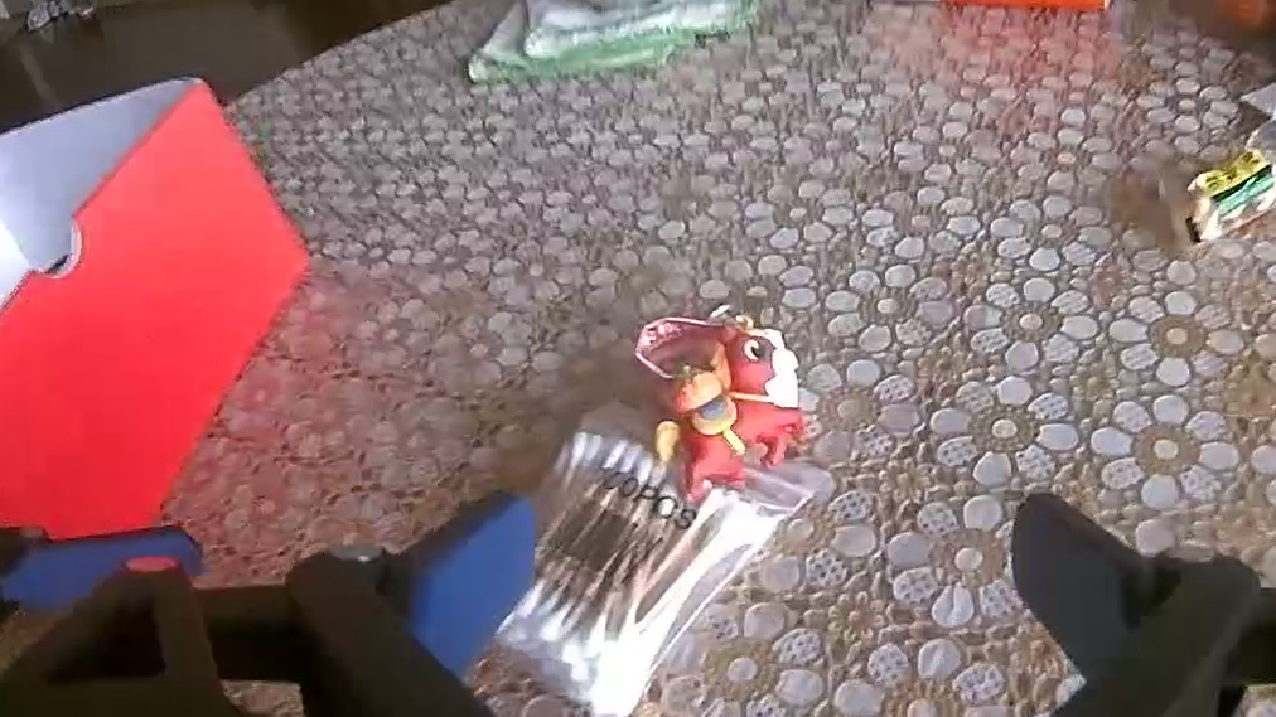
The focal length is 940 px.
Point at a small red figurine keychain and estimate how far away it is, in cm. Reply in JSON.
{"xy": [730, 373], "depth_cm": 27.0}
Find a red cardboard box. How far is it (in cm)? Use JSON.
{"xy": [106, 260], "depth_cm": 29.2}
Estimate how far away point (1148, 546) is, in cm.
22.9
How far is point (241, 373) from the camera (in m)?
0.362
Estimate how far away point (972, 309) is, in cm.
30.6
